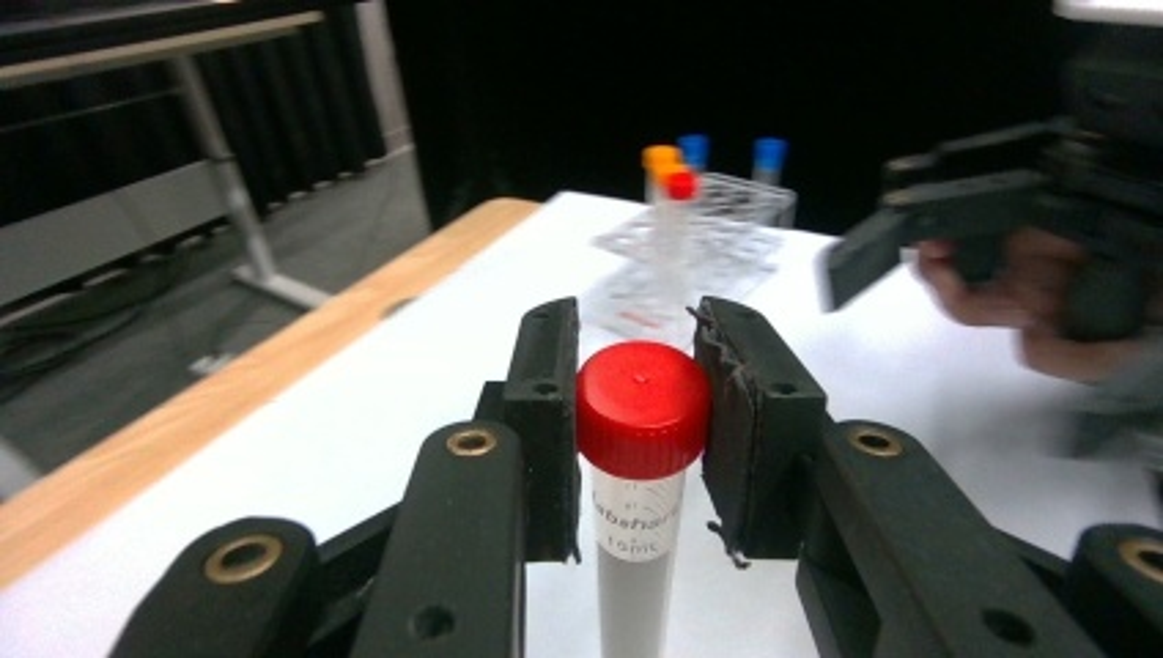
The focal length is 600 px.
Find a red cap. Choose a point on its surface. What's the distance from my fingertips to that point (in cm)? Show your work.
Where the fingertips would meet: at (631, 369), depth ≈ 11.4 cm
Red cap: at (643, 390), depth ≈ 9.2 cm
Ahead = object depth - fingertip depth = 9.2 - 11.4 = -2.2 cm
Right of the fingertips ≈ 0.0 cm
Down from the fingertips ≈ 0.2 cm
Straight-line distance = sqrt(ahead^2 + right^2 + down^2) = sqrt((-2.2)^2 + 0.0^2 + 0.2^2) = 2.2 cm
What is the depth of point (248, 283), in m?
1.794
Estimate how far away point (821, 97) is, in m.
0.905
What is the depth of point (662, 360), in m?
0.098
